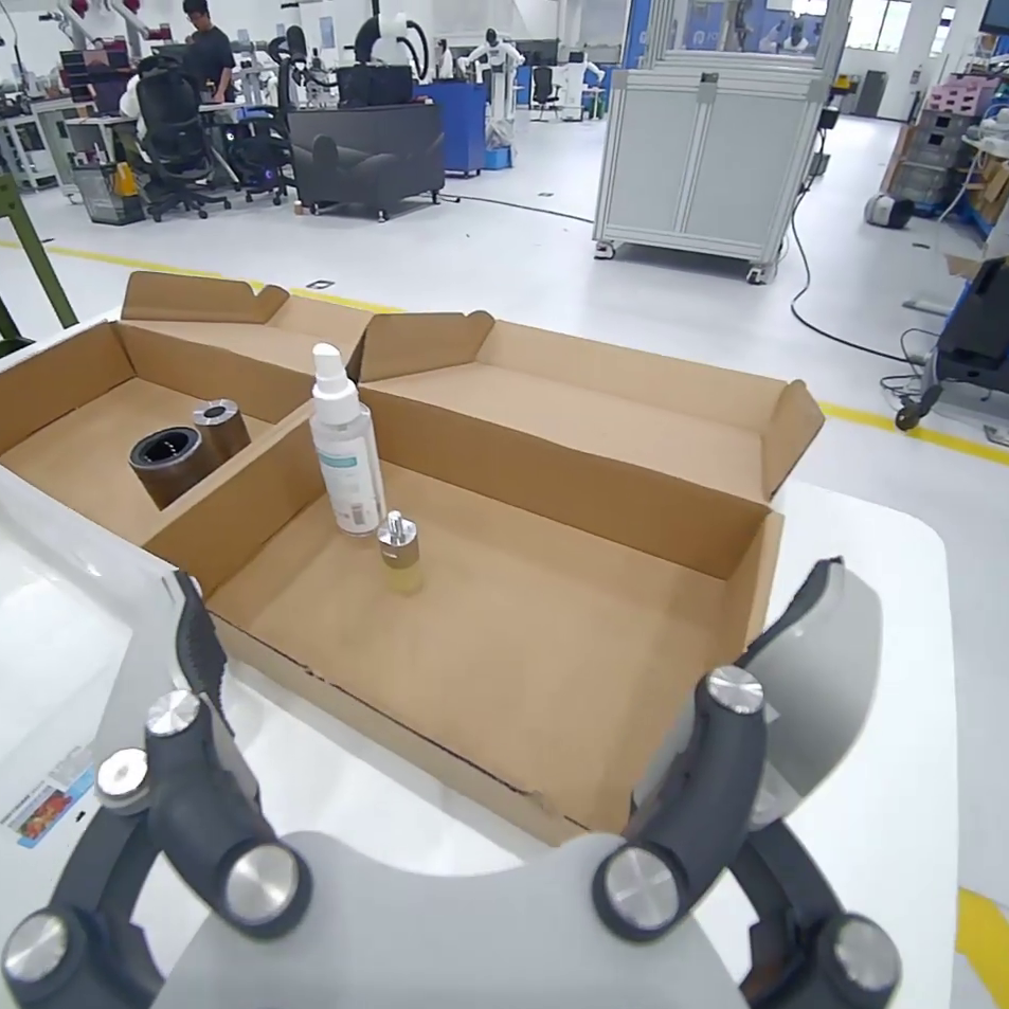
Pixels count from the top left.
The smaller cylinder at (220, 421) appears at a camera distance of 36.9 cm.
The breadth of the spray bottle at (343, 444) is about 3.9 cm.
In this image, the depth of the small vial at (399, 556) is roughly 32.7 cm.
